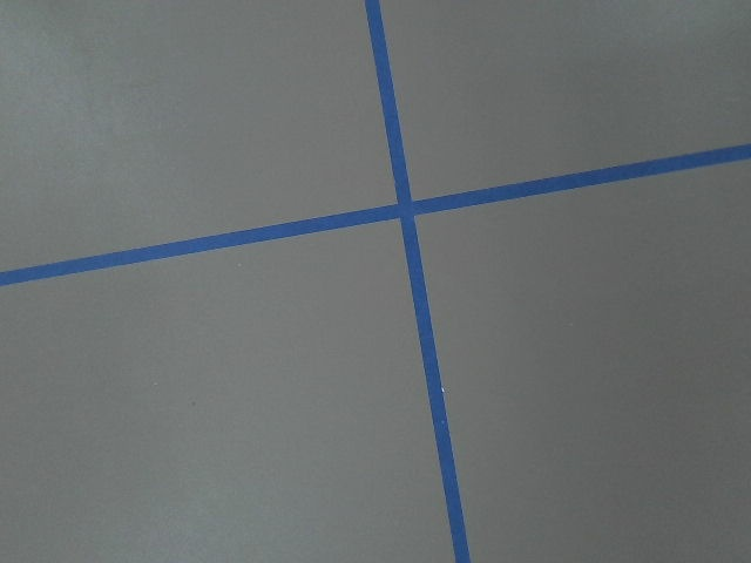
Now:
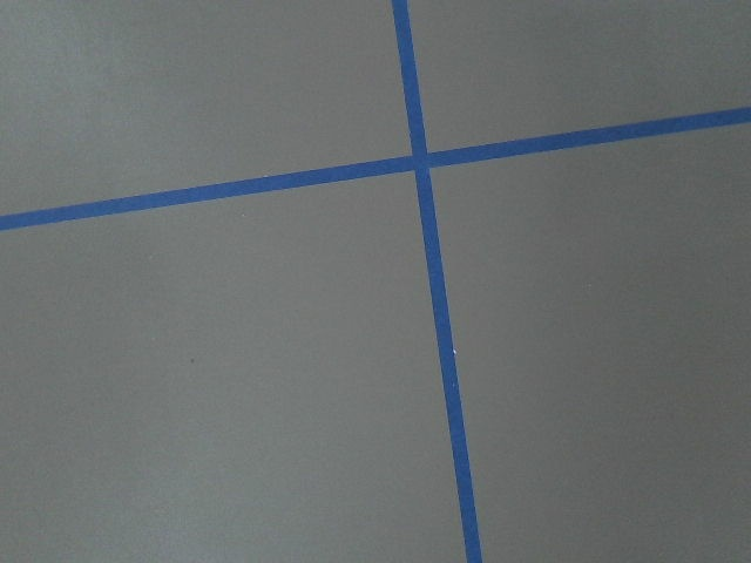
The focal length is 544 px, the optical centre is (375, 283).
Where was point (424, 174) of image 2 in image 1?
[409, 221]
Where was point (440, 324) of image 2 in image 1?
[429, 364]
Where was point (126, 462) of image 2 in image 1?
[132, 502]
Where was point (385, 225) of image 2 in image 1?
[374, 271]
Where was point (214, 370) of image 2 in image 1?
[214, 412]
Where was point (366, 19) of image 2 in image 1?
[351, 76]
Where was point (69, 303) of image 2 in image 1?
[77, 350]
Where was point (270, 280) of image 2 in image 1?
[266, 325]
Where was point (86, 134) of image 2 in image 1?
[90, 191]
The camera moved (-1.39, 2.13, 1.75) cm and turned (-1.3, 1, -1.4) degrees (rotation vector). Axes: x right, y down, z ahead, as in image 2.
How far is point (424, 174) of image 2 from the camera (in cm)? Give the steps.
Same point in image 1: (409, 221)
Lens distortion: small
Without the rotation = (409, 221) rotated by (1.3, -1, 1.4) degrees = (401, 209)
Disparity in y = 209 - 174 = 35 px
Pixels from centre = 209 - 283 = -74 px
Depth = (focal length * move down - pixels from centre * move ahead) / disparity = (544 * 2.13 - (-74) * 1.75) / 35 = (1158.72 - (-129.5)) / 35 = 1288.22 / 35 = 36.8 cm
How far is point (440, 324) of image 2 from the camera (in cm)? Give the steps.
Same point in image 1: (429, 364)
Lens distortion: small
Without the rotation = (429, 364) rotated by (1.3, -1, 1.4) degrees = (417, 352)
Disparity in y = 352 - 324 = 28 px
Pixels from centre = 352 - 283 = 69 px
Depth = (focal length * move down - pixels from centre * move ahead) / disparity = (544 * 2.13 - 69 * 1.75) / 28 = (1158.72 - 120.75) / 28 = 1037.97 / 28 = 37.1 cm
